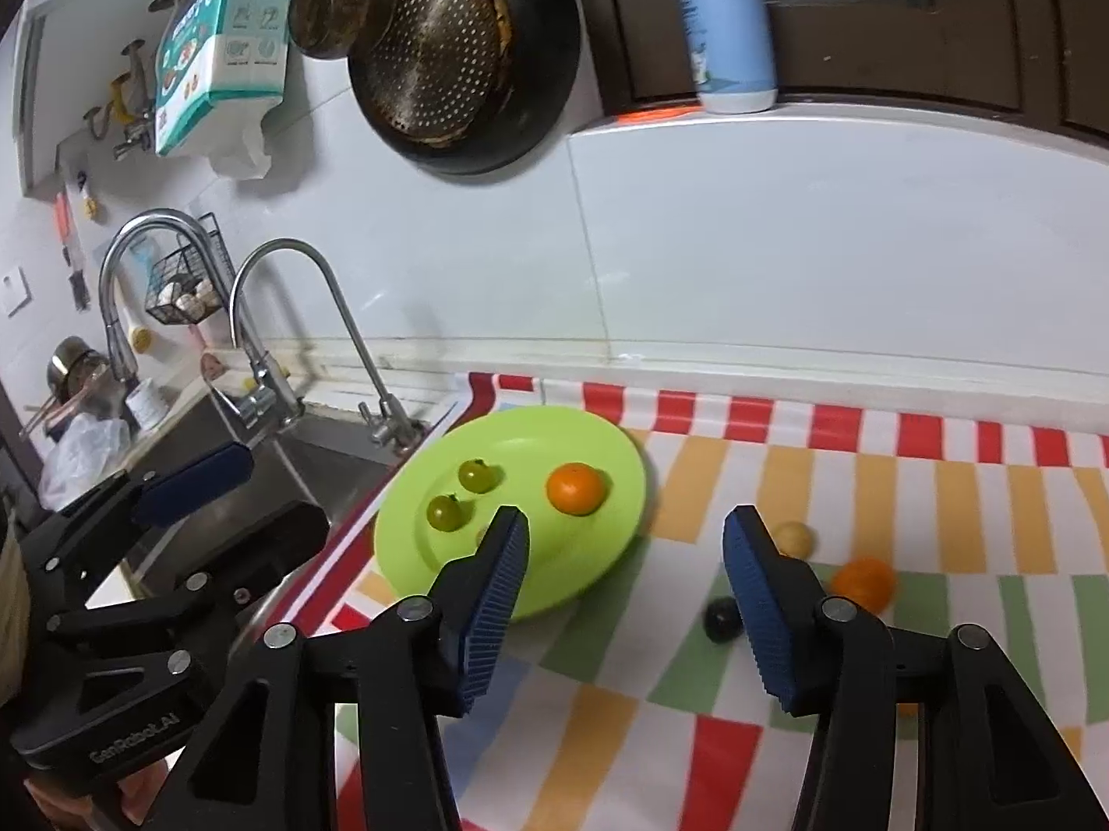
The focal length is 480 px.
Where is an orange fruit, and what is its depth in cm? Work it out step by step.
Pixel: (573, 490)
Edges: (545, 489), (605, 489)
Size in pixels = 605 − 545 = 60 px
True size ≈ 4.2 cm
Distance from the camera = focal length × true size ÷ size in pixels = 480 × 4.2 ÷ 60 = 33.6 cm
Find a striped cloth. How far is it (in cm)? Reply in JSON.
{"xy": [620, 736], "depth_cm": 20.8}
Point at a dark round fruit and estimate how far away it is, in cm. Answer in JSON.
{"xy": [720, 620], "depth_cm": 24.1}
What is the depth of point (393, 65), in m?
0.279
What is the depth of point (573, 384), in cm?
44.7
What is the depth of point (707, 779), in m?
0.180
